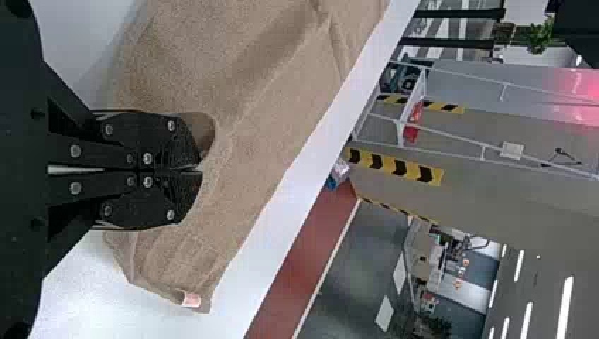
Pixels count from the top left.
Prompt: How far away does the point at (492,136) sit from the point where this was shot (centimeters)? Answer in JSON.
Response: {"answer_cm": 219.7}

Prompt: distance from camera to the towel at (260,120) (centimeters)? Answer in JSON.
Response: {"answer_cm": 39.4}

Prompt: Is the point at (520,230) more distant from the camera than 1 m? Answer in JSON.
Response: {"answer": true}

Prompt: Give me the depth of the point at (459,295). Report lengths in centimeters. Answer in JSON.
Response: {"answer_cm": 1220.1}

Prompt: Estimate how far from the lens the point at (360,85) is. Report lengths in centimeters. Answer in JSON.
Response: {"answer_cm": 62.0}

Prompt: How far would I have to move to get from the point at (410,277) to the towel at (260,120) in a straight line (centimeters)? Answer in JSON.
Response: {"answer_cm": 916.5}

